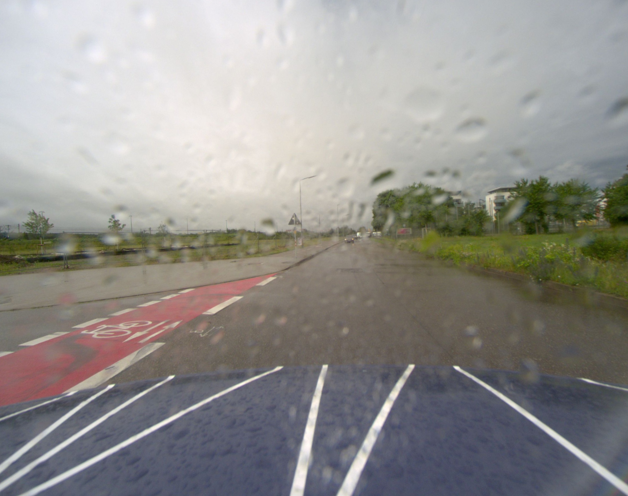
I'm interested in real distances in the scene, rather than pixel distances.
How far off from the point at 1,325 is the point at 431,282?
10.7m

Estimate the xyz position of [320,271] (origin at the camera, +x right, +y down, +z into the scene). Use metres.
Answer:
(0.34, 1.06, 11.77)

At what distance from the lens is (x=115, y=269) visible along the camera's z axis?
14.6 metres

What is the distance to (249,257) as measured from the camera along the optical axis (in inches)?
734

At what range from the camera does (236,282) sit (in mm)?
9391

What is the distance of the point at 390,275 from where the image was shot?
32.2 feet

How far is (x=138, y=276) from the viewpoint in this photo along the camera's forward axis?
11.7 m

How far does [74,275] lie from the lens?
43.0 ft

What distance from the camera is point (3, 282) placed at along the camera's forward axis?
455 inches

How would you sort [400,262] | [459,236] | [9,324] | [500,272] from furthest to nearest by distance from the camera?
[459,236] > [400,262] > [500,272] > [9,324]

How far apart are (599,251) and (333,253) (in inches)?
645

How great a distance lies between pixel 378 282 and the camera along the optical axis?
341 inches

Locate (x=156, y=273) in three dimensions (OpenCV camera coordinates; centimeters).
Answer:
(-740, 118, 1255)

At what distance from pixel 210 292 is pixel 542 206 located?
4702 centimetres

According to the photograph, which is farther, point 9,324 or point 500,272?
point 500,272

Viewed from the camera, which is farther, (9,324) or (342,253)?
(342,253)

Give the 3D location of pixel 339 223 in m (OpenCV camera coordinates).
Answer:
(6.12, -5.76, 59.78)

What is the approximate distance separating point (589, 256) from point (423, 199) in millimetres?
24604

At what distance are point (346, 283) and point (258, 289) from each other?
2891 millimetres

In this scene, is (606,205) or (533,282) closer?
(533,282)

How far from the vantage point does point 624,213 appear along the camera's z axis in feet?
127

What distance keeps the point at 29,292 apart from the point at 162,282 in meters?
4.16

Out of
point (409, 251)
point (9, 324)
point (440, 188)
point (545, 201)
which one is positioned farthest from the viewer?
point (440, 188)
